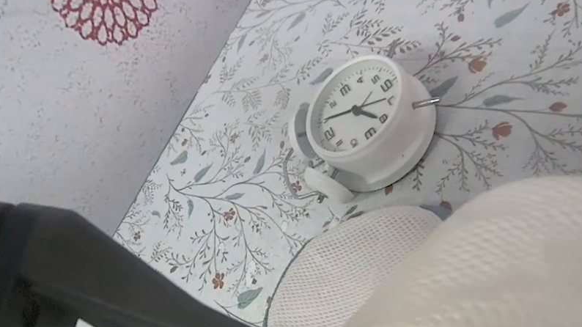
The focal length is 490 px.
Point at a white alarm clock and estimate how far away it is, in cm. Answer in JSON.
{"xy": [368, 122], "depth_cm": 44.5}
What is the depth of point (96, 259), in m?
0.135
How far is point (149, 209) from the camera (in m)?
0.679
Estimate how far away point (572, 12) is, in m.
0.413
